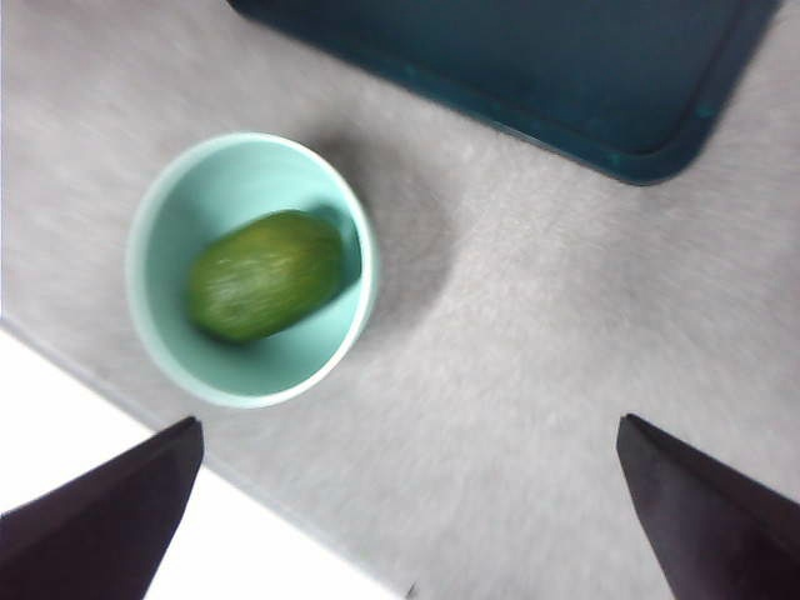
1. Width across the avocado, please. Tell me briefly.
5.1 centimetres, roughly.
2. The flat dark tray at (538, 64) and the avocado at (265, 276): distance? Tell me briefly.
It comes to 16.3 centimetres.
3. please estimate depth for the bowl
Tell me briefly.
Around 26.9 centimetres.
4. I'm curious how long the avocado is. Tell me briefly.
Estimated 8.3 centimetres.
